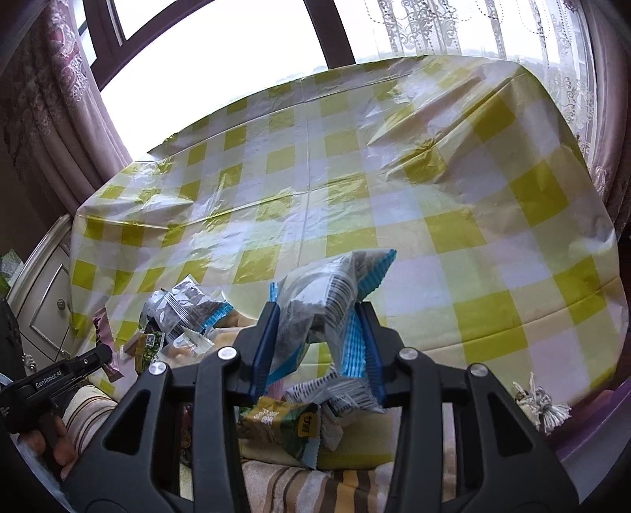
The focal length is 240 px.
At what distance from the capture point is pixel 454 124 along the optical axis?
0.246 metres

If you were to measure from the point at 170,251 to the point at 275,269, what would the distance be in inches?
9.77

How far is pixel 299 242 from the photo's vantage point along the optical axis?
28.7cm

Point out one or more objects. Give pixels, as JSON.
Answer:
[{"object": "clear blue-edged snack bag", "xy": [323, 300]}]

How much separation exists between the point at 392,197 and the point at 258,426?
27.7 cm

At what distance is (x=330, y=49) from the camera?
518 millimetres

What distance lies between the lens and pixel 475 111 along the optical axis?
21.7 cm

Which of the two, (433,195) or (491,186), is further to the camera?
(433,195)

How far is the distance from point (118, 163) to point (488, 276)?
841mm

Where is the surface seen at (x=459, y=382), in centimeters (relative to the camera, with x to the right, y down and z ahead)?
(4.7, 4.6, 6.2)

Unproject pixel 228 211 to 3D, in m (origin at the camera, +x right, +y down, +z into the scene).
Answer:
(-0.155, -0.059, 0.394)

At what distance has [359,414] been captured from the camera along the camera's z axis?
12.3cm

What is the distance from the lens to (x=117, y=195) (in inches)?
16.69

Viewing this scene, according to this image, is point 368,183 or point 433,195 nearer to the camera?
point 433,195

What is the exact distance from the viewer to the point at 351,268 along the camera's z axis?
11.1 centimetres

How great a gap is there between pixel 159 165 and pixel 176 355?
1.852 ft

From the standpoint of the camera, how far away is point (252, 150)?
0.450 m

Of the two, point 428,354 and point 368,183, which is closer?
point 428,354
